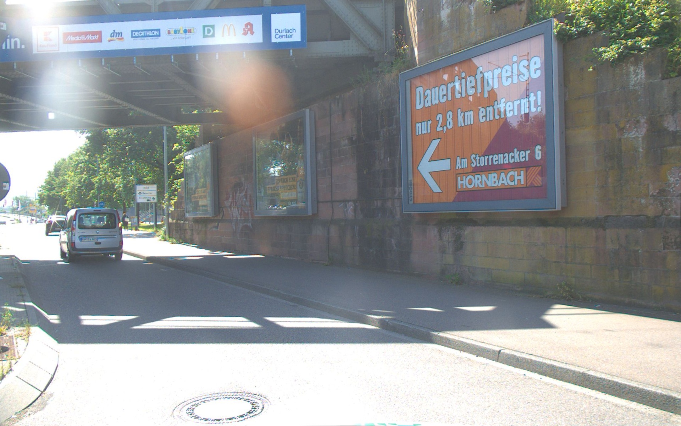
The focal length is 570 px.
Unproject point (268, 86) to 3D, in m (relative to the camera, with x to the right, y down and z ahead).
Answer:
(-2.48, -3.74, 18.33)

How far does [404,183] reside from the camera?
12450 mm

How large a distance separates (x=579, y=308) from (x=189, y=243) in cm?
2126

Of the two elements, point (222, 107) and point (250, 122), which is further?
point (250, 122)

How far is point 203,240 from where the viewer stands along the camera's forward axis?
2495cm

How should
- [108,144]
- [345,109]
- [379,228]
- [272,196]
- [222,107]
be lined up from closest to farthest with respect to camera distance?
[379,228], [345,109], [272,196], [222,107], [108,144]

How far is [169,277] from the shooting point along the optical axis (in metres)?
15.8

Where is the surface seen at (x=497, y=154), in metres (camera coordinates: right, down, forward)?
(2.62, -0.91, 9.88)

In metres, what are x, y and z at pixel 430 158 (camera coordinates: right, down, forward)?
(1.68, -0.96, 11.39)

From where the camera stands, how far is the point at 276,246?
60.2 feet

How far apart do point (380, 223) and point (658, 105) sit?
6844 millimetres

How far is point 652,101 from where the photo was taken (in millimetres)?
7781

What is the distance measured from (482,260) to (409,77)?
3.87 m

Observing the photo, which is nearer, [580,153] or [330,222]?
[580,153]

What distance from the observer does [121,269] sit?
18.6 m

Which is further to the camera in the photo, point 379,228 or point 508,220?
point 379,228

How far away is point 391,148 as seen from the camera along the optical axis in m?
13.0

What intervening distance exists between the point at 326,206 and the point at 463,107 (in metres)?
6.01

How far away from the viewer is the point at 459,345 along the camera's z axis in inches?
261

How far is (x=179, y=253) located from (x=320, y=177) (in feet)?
34.3

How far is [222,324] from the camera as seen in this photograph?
28.6ft

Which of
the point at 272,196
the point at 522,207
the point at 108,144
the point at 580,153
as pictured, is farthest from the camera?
the point at 108,144

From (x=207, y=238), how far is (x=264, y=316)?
15.8 metres
